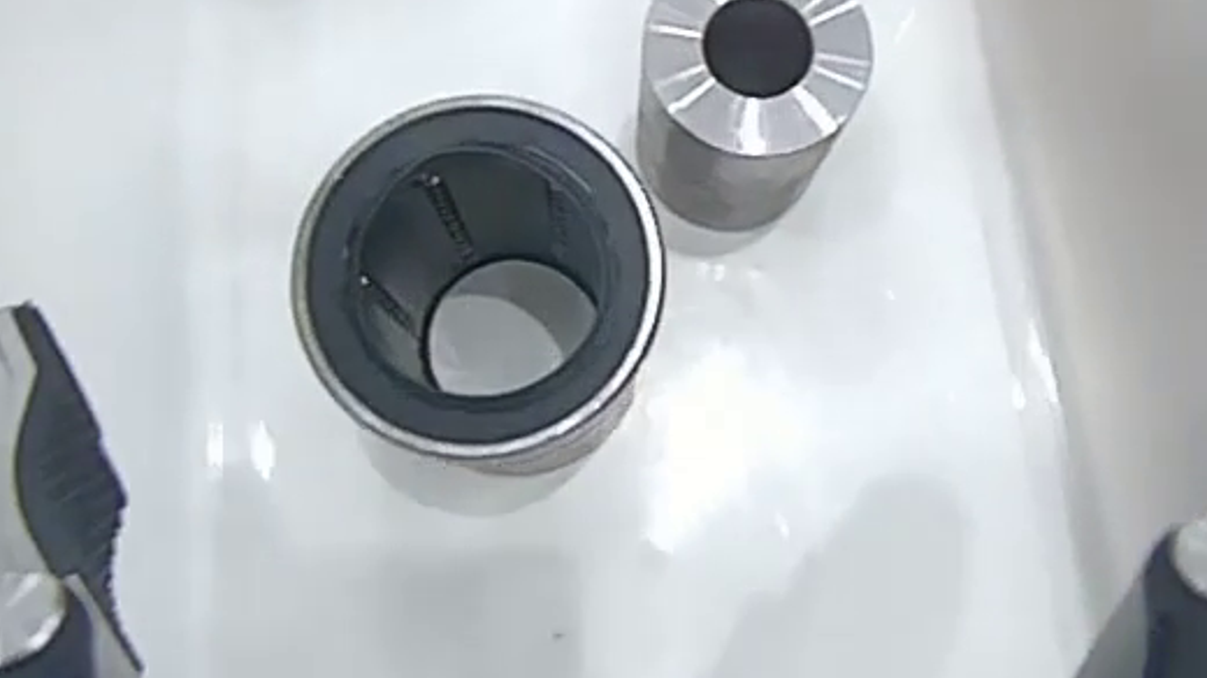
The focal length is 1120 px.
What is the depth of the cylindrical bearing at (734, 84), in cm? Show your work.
Real size ≈ 3.7 cm
Endpoints: (641, 84), (866, 84)
Apparent size = 866 - 641 = 225 px
Distance = focal length · real size / apparent size = 1120 · 3.7 / 225 = 18.4 cm
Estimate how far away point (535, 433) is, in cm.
14.9
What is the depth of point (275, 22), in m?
0.235
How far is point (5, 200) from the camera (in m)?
0.171
